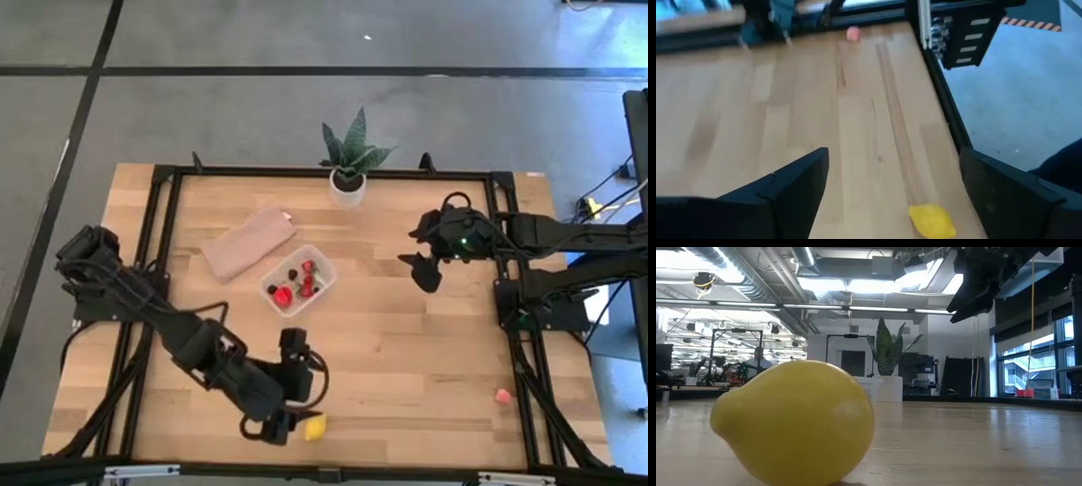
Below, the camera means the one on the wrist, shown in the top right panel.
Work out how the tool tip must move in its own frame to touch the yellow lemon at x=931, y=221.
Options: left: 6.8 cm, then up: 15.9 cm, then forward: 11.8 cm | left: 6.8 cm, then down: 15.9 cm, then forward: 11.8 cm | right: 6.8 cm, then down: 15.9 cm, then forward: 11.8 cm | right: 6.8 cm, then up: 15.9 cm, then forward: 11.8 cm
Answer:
right: 6.8 cm, then down: 15.9 cm, then forward: 11.8 cm
